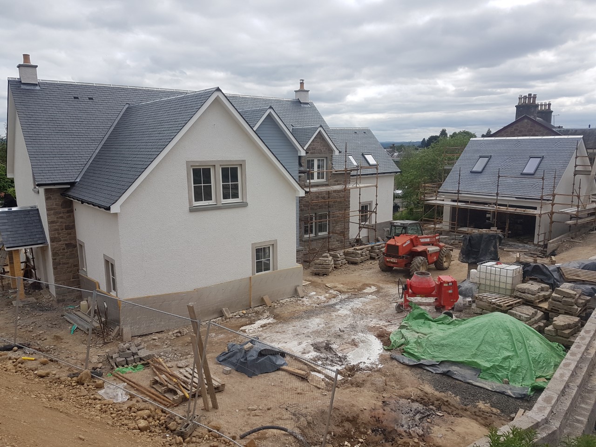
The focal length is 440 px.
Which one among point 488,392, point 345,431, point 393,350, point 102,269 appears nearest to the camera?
point 345,431

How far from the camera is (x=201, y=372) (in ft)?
25.3

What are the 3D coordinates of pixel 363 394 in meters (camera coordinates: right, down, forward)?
(1.45, 3.77, 9.60)

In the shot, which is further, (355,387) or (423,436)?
(355,387)

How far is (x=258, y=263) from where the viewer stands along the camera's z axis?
16375 mm

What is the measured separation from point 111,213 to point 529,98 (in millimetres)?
49705

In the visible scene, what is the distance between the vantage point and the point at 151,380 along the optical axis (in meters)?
9.27

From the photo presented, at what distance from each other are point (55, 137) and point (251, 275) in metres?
8.91

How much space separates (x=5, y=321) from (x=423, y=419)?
13.3 metres

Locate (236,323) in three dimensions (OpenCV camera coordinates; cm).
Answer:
(-204, 334, 1455)

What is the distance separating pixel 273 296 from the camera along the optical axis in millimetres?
16719

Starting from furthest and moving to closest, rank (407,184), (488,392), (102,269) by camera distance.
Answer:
(407,184) > (102,269) > (488,392)

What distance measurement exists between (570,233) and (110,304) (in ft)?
86.9

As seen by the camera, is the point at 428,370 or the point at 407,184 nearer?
the point at 428,370

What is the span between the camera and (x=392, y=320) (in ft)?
47.8

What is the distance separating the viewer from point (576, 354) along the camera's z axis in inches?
406

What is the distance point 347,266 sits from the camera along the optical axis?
75.6 ft

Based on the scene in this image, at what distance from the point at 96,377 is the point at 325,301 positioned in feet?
30.1

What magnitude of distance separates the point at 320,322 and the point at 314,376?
4254mm

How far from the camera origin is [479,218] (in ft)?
101

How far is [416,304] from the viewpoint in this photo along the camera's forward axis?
1488cm

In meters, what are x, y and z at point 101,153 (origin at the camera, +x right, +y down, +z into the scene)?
(-7.29, -2.58, 16.20)

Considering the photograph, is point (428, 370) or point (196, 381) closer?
point (196, 381)
